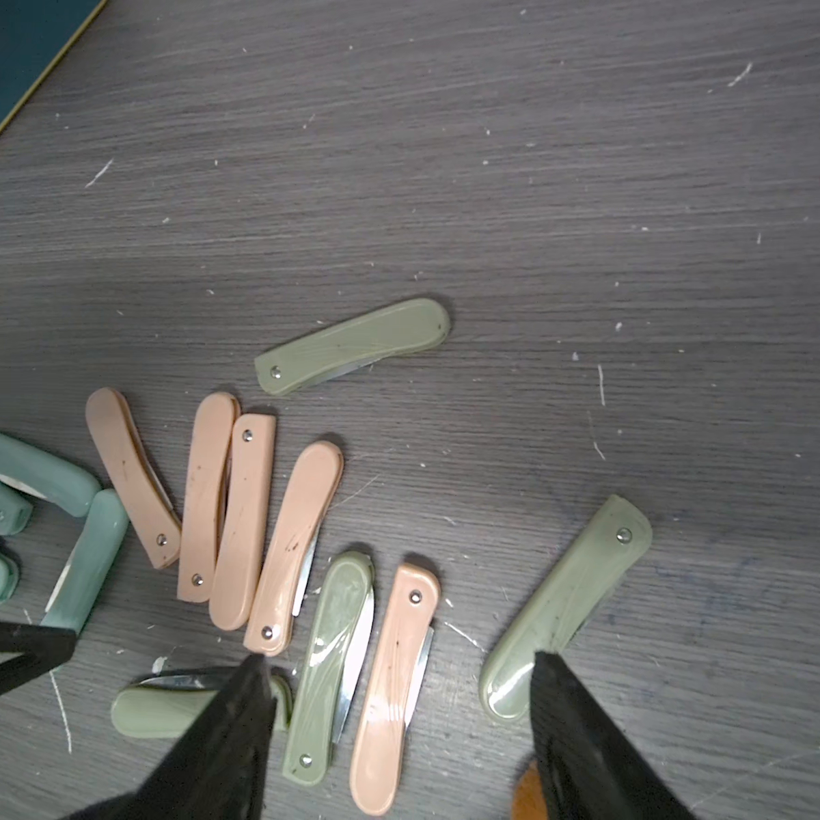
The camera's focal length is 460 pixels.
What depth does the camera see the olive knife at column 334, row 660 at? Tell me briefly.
Approximately 0.214 m.
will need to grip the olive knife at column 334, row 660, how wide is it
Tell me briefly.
0.028 m wide.
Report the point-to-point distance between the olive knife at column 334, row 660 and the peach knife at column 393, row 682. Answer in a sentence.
The distance is about 0.031 m.
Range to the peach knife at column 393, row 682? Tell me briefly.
0.203 m from the camera.
